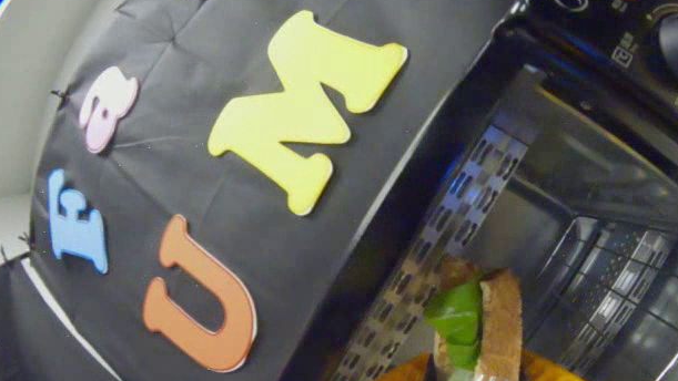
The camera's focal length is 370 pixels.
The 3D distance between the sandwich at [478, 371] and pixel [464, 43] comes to 57.2 centimetres.
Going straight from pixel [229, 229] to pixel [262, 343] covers 23.9 centimetres.
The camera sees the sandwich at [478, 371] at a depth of 9.7 centimetres.
